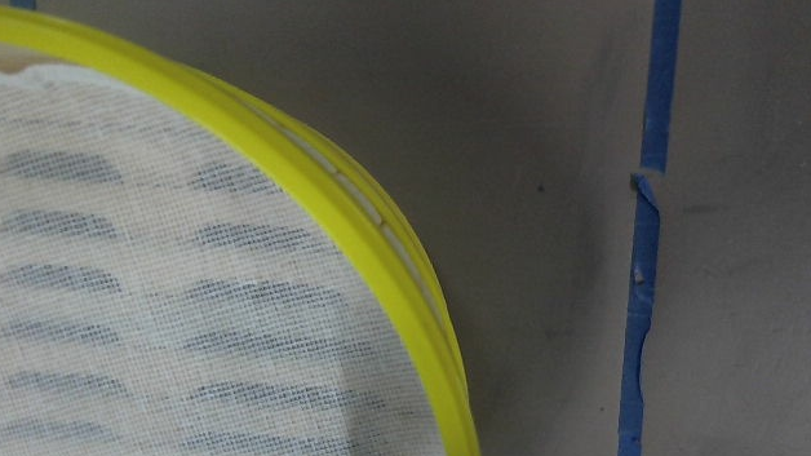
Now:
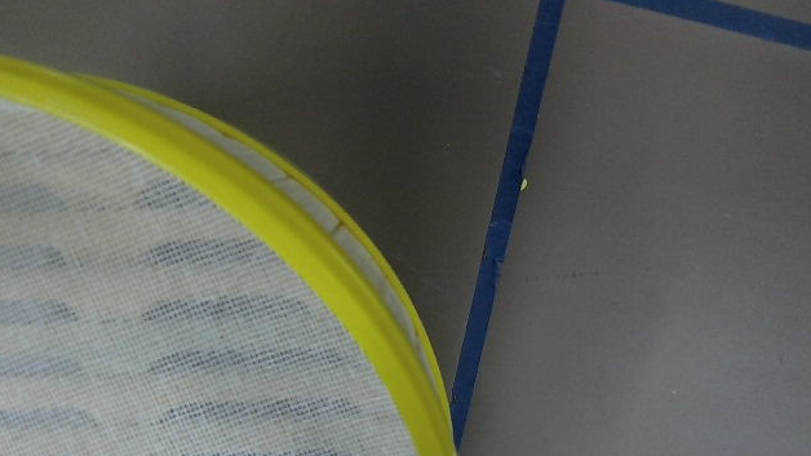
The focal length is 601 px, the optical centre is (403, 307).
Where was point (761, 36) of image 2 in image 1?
out of view
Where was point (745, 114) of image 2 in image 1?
out of view
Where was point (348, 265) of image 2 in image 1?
moved
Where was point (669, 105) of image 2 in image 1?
out of view
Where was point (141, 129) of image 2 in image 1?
moved
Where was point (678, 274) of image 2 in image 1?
out of view
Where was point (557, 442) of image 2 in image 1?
out of view
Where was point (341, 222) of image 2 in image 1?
moved
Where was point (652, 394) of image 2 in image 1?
out of view
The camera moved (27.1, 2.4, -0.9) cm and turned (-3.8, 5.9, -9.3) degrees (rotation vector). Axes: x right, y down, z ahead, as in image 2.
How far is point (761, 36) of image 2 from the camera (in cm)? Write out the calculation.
In image 1: out of view, so can't triangulate
Estimated depth ≈ 25.3 cm
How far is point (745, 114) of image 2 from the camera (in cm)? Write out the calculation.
In image 1: out of view, so can't triangulate
Estimated depth ≈ 26.1 cm
